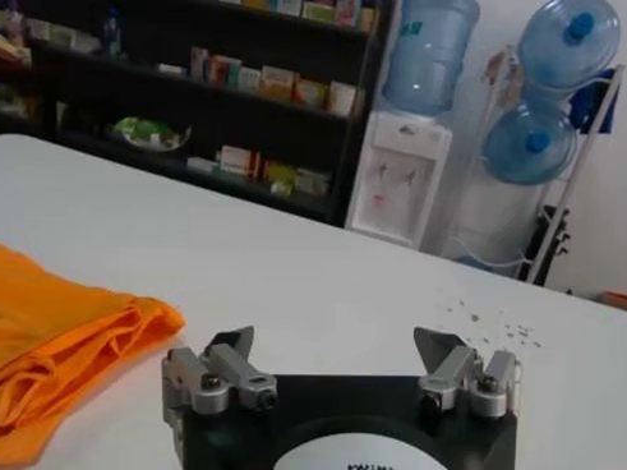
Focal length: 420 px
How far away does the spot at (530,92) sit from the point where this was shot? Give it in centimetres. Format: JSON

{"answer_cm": 141.3}

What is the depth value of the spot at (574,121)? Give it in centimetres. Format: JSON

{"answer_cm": 137.8}

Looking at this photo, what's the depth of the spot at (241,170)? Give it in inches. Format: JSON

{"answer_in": 76.8}

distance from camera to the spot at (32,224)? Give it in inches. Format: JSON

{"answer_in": 20.0}

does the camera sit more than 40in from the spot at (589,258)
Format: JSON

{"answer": true}

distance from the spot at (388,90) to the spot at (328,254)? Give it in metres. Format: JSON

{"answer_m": 1.146}

